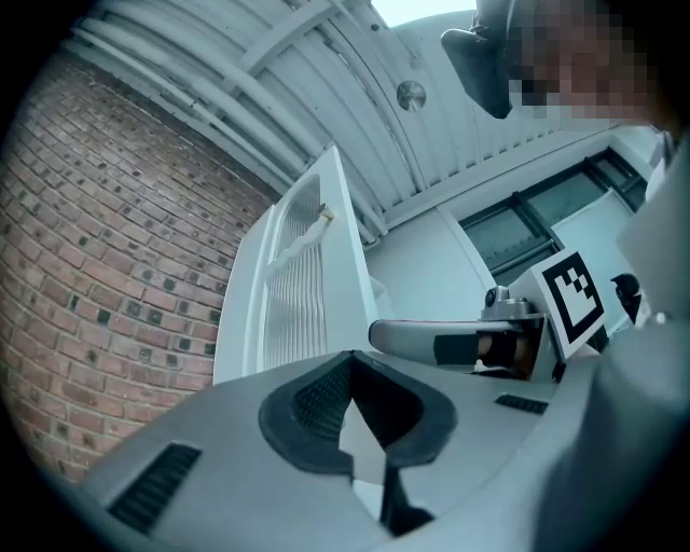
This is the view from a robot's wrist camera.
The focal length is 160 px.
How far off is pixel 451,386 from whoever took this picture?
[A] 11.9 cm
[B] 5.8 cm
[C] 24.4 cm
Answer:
B
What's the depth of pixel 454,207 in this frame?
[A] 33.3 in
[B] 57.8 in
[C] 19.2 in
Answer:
B
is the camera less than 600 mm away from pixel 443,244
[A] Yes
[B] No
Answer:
B
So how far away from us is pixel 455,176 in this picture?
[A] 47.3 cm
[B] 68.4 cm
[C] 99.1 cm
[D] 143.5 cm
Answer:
D
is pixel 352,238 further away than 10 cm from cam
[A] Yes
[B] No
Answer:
A
